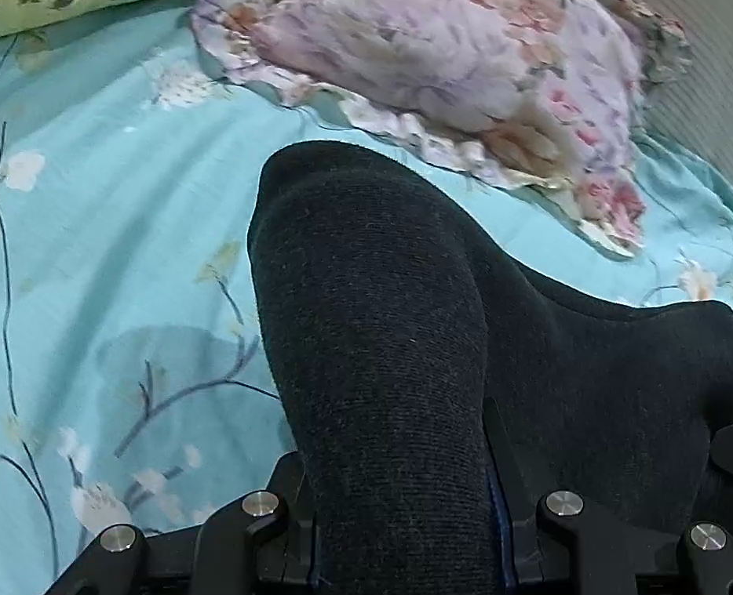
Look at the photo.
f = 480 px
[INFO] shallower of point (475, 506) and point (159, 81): Point (475, 506)
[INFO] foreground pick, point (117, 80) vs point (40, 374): Point (40, 374)
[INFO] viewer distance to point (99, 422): 17.2 cm
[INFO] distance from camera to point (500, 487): 8.4 cm
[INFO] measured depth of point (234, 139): 29.8 cm
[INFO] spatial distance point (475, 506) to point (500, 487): 0.8 cm
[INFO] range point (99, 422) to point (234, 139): 20.0 cm
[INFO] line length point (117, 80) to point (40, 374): 20.7 cm
